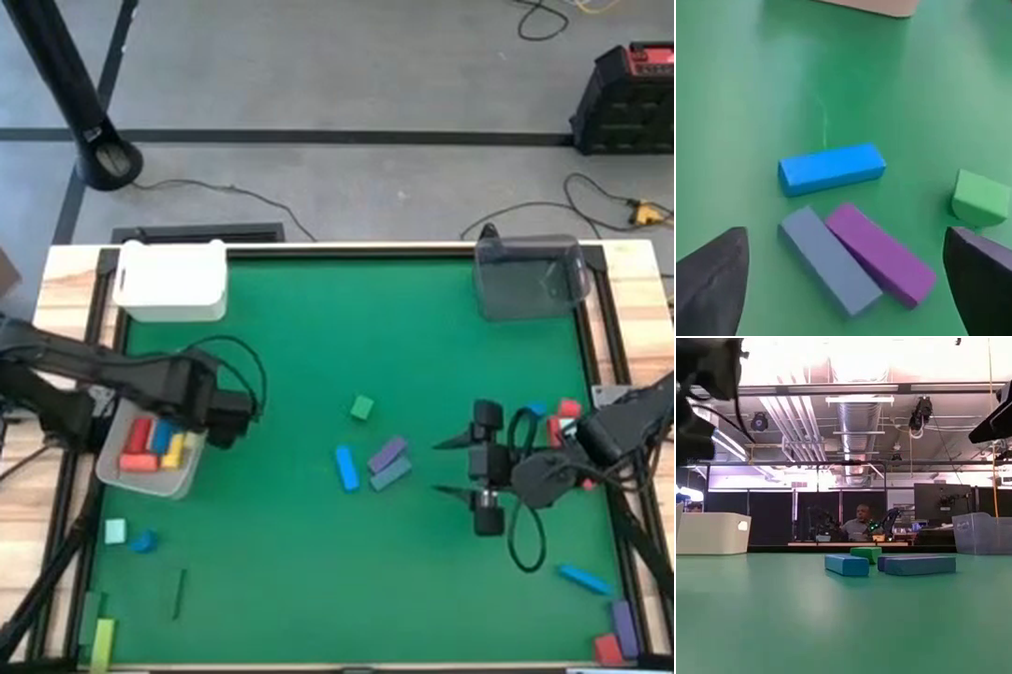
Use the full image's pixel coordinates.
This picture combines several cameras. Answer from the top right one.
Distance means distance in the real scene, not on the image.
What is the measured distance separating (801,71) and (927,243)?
7.85 inches

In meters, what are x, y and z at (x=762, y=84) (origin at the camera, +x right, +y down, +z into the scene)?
(-0.073, -0.074, 0.348)

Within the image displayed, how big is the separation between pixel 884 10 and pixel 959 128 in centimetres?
19.3

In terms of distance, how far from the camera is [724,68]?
353mm

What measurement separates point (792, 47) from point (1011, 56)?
251 mm

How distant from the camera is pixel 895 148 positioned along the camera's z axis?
327 mm

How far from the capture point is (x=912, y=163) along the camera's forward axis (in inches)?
12.60

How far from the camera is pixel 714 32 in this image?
38.6cm

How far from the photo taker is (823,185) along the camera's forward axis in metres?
0.278

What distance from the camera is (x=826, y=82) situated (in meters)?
0.368

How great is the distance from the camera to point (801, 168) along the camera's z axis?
275mm

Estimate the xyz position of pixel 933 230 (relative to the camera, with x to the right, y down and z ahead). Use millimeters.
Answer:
(63, 44, 281)

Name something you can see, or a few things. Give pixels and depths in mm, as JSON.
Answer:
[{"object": "blue bar", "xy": [831, 166], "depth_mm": 280}, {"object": "purple bar", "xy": [881, 253], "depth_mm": 242}, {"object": "green block", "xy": [979, 195], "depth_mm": 281}, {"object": "grey-blue bar", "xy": [829, 259], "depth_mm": 233}]

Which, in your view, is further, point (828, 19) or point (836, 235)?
point (828, 19)

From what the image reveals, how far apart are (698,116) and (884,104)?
163 mm

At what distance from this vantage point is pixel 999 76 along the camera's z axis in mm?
430

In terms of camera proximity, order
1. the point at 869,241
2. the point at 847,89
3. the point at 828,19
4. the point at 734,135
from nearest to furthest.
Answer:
the point at 869,241, the point at 734,135, the point at 847,89, the point at 828,19

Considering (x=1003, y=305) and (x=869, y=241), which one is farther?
(x=869, y=241)
